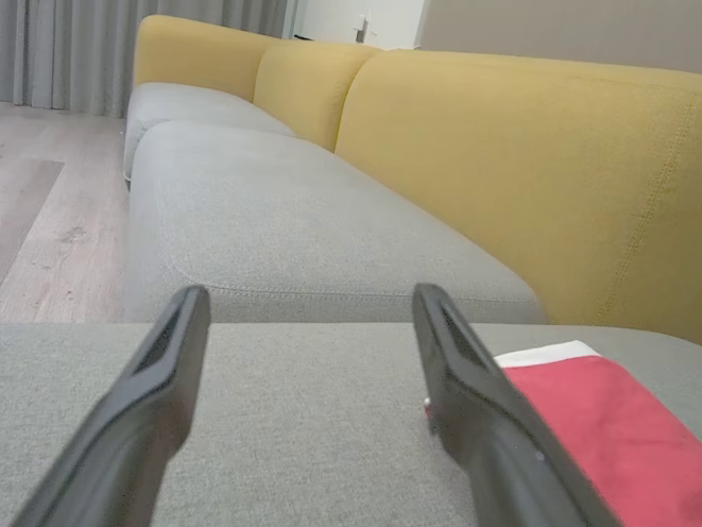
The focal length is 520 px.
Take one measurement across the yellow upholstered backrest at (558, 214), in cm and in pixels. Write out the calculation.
Actual size ≈ 41.7 cm
Edge pixels: (544, 308), (581, 62)
Size in the image = √((581 − 544)² + (308 − 62)²) = 249 px
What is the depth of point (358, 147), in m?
1.51
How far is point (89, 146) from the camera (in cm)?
246.5
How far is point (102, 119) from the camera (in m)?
3.14
